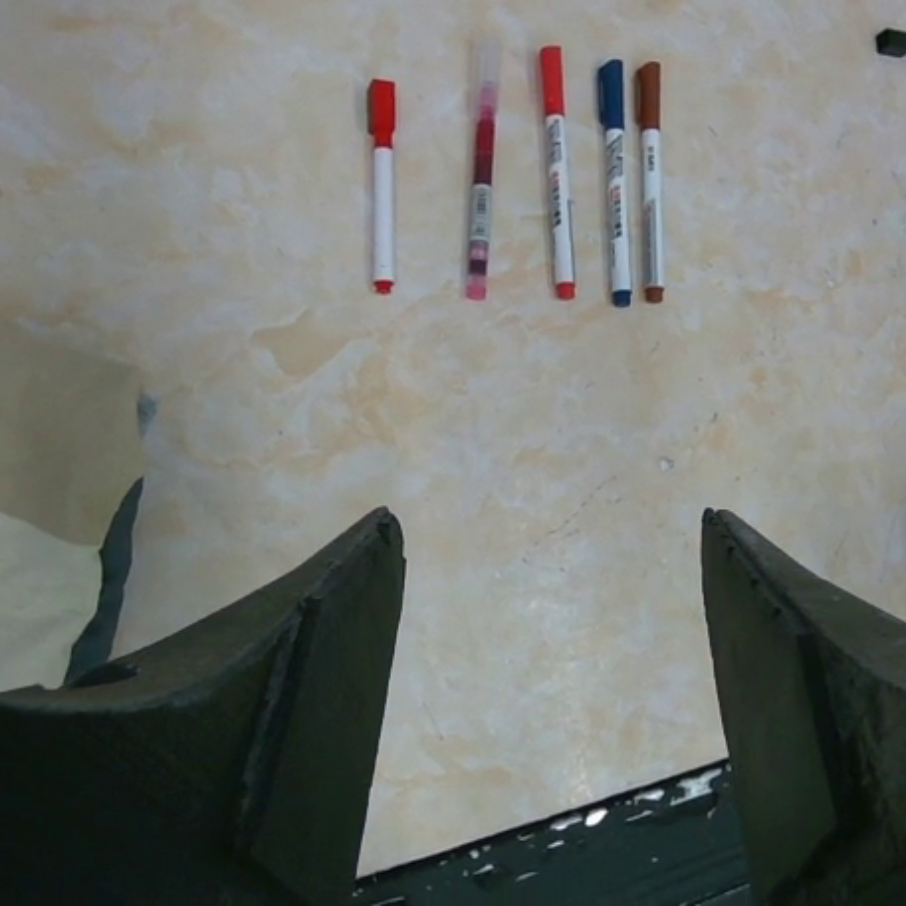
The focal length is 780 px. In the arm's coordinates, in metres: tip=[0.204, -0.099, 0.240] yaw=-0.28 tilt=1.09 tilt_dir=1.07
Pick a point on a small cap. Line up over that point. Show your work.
Small cap: at (611, 72)
Where the gripper would land: (370, 551)
Gap right in the picture ≈ 0.119 m
Gap up in the picture ≈ 0.265 m
Picture right, in the arm's axes = (cos(yaw), sin(yaw)) = (cos(-0.28), sin(-0.28)) = (0.961, -0.276)
Picture up, in the arm's axes = (-sin(yaw), cos(yaw)) = (0.276, 0.961)
Move = gap right × picture right + gap up × picture up = 0.119 × (0.961, -0.276) + 0.265 × (0.276, 0.961) = (0.187, 0.222) m
Goal = tip + move = (0.204, -0.099) + (0.187, 0.222) = (0.391, 0.123) m
Distance to move = √(0.187² + 0.222²) = 0.290 m
Lined up before moving (within 0.02 m)? 0.290 ≥ 0.02, so no
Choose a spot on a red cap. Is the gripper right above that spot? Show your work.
Red cap: at (383, 94)
Where the gripper would land: (370, 551)
Gap right in the picture ≈ -0.006 m
Gap up in the picture ≈ 0.220 m
Picture right, in the arm's axes = (cos(yaw), sin(yaw)) = (cos(-0.28), sin(-0.28)) = (0.961, -0.276)
Picture up, in the arm's axes = (-sin(yaw), cos(yaw)) = (0.276, 0.961)
Move = gap right × picture right + gap up × picture up = -0.006 × (0.961, -0.276) + 0.220 × (0.276, 0.961) = (0.055, 0.213) m
Goal = tip + move = (0.204, -0.099) + (0.055, 0.213) = (0.259, 0.114) m
Distance to move = √(0.055² + 0.213²) = 0.220 m
Lined up (within 0.02 m)? 0.220 ≥ 0.02, so no
